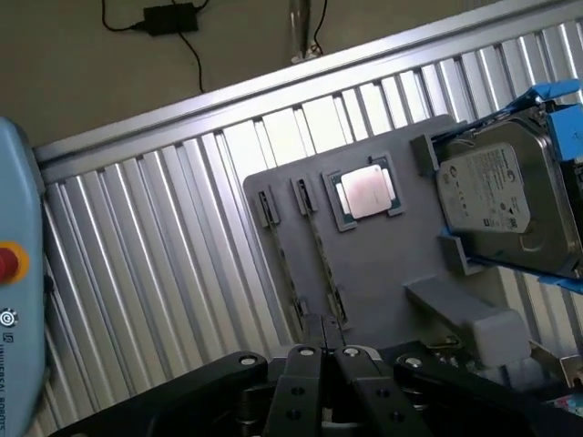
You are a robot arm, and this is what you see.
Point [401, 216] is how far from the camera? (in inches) Roughly 13.3in.
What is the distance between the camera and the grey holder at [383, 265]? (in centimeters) Approximately 33.9cm.
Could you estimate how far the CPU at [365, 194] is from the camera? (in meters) Somewhere near 0.323m.
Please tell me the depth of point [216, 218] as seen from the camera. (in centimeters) Around 34.7cm.
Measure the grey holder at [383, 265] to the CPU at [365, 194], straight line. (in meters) Around 0.071m.
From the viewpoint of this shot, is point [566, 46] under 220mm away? No
